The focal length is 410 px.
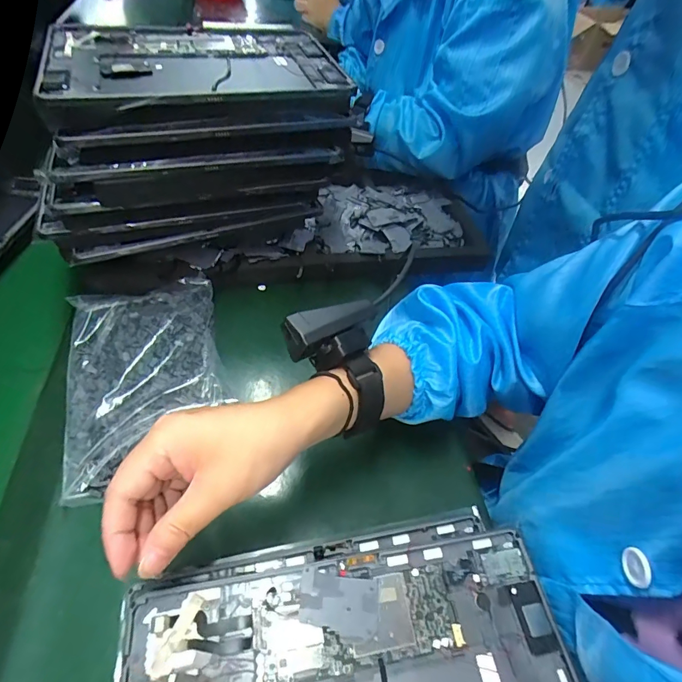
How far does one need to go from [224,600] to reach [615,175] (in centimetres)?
51.5

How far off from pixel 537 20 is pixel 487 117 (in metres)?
0.118

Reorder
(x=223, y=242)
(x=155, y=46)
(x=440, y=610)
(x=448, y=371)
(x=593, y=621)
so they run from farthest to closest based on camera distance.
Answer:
(x=223, y=242)
(x=155, y=46)
(x=448, y=371)
(x=440, y=610)
(x=593, y=621)

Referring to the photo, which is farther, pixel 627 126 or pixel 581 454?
pixel 627 126

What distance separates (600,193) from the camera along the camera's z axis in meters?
0.442

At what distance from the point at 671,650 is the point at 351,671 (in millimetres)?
166

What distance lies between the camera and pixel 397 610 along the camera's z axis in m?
0.252

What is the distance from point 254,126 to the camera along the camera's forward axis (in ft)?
1.154

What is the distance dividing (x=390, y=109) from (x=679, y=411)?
1.725ft

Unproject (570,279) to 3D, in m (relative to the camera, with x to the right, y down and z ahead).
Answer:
(0.165, -0.044, 0.291)

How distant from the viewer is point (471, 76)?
50.8 centimetres

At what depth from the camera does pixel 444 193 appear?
1.997ft

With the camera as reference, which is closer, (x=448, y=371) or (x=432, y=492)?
(x=448, y=371)

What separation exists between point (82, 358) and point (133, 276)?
0.367 ft

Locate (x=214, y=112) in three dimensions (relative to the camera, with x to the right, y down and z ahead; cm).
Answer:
(-10.4, -18.8, 33.5)

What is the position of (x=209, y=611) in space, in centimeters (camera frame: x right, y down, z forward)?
(-7.9, 16.2, 24.5)

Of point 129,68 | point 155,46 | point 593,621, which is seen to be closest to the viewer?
point 593,621

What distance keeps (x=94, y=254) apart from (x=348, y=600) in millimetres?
366

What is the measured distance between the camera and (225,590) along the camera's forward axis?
0.253 meters

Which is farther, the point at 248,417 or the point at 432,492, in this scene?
the point at 432,492

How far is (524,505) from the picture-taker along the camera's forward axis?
30.0 centimetres

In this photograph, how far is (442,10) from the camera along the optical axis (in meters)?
0.527

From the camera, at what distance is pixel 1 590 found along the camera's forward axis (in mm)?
287
